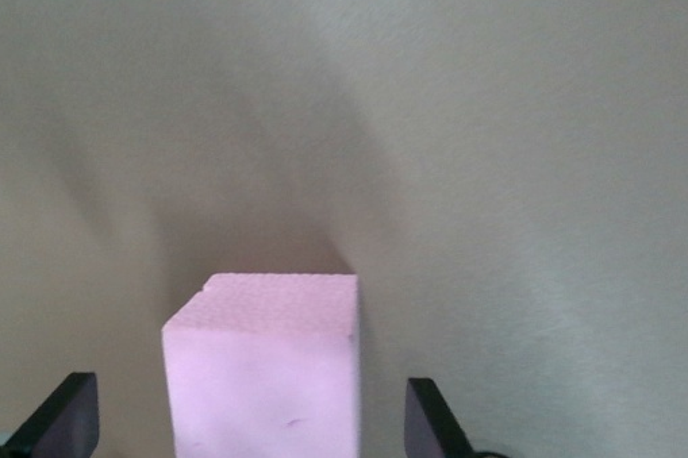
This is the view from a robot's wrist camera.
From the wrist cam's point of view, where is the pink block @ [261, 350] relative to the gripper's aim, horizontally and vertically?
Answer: Right: 3 mm / up: 19 mm.
